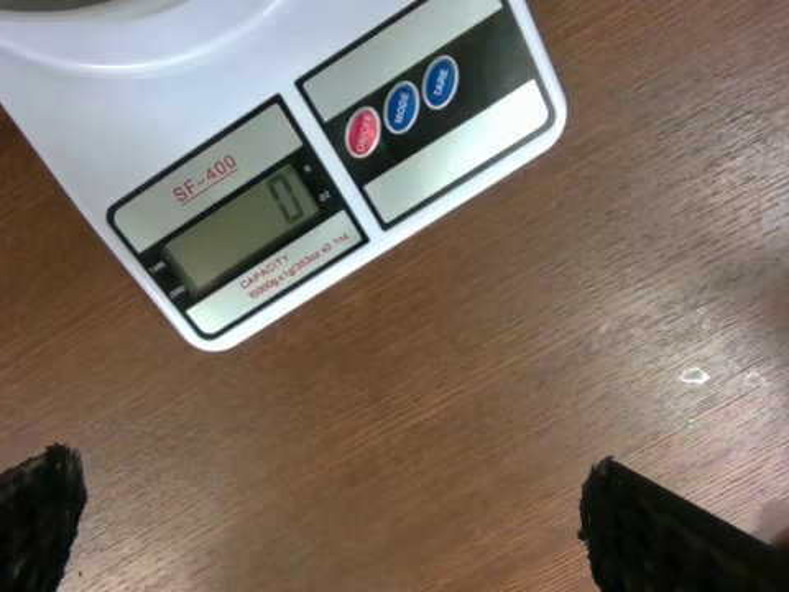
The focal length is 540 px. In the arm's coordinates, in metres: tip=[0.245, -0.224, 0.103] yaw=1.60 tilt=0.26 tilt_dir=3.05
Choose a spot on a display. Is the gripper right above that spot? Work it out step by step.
Display: pixel (273, 208)
Spot straight below the gripper: (331, 326)
Error right in the picture ≈ -0.019 m
Error up in the picture ≈ 0.046 m
Picture right, in the arm's axes = (cos(yaw), sin(yaw)) = (cos(1.60), sin(1.60)) = (-0.029, 1.000)
Picture up, in the arm's axes = (-sin(yaw), cos(yaw)) = (-1.000, -0.029)
Move = error right · picture right + error up · picture up = -0.019 · (-0.029, 1.000) + 0.046 · (-1.000, -0.029) = (-0.045, -0.020) m
New position = tip + move = (0.245, -0.224) + (-0.045, -0.020) = (0.200, -0.244) m
Length of the move = √((-0.045)² + (-0.020)²) = 0.049 m
Lined up (within 0.02 m)? 0.049 ≥ 0.02, so no
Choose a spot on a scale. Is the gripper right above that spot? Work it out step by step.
Scale: pixel (263, 132)
Spot straight below the gripper: (331, 326)
Error right in the picture ≈ -0.022 m
Error up in the picture ≈ 0.070 m
Picture right, in the arm's axes = (cos(yaw), sin(yaw)) = (cos(1.60), sin(1.60)) = (-0.029, 1.000)
Picture up, in the arm's axes = (-sin(yaw), cos(yaw)) = (-1.000, -0.029)
Move = error right · picture right + error up · picture up = -0.022 · (-0.029, 1.000) + 0.070 · (-1.000, -0.029) = (-0.069, -0.024) m
New position = tip + move = (0.245, -0.224) + (-0.069, -0.024) = (0.176, -0.248) m
Length of the move = √((-0.069)² + (-0.024)²) = 0.073 m
Lined up (within 0.02 m)? 0.073 ≥ 0.02, so no
